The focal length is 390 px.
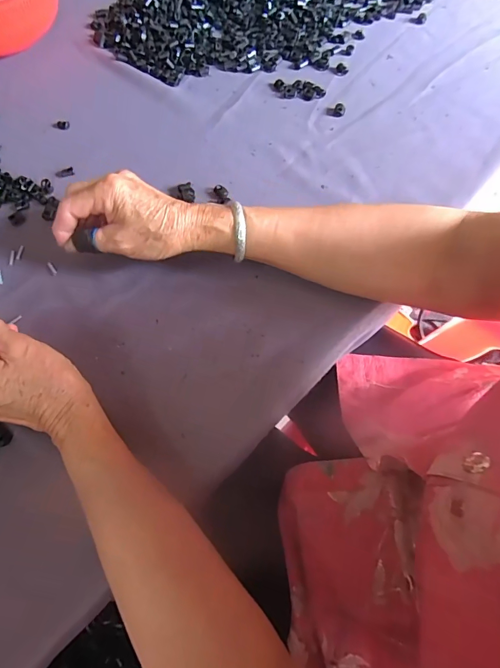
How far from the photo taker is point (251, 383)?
34.5 centimetres

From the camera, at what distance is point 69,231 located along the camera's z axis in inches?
12.77

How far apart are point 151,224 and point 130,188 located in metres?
0.034

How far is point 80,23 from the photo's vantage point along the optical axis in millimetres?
511

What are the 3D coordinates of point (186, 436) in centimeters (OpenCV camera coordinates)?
(-5.7, 8.3, 32.1)

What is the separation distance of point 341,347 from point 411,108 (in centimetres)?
32.8

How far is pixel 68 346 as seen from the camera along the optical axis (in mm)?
331

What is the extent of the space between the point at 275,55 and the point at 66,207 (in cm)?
37.6

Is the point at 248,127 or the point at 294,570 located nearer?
the point at 294,570

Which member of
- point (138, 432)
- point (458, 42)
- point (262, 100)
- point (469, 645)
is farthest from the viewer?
point (458, 42)

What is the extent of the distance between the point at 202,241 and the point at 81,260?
0.132 metres

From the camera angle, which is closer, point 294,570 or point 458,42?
point 294,570

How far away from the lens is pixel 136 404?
32.4cm

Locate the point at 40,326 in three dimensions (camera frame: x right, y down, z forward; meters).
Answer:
(-0.197, -0.008, 0.335)

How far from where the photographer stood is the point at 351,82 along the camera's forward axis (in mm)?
494

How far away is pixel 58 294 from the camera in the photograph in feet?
1.152

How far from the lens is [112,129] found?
442mm

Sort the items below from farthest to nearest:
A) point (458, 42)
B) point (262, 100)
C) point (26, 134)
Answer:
point (458, 42)
point (262, 100)
point (26, 134)

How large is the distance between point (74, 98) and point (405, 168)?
40.7cm

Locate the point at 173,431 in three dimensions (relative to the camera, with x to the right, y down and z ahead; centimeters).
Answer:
(-6.8, 7.9, 32.0)

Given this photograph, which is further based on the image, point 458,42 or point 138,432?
point 458,42

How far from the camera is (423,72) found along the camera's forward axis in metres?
0.512

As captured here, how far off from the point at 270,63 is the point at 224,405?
0.451m
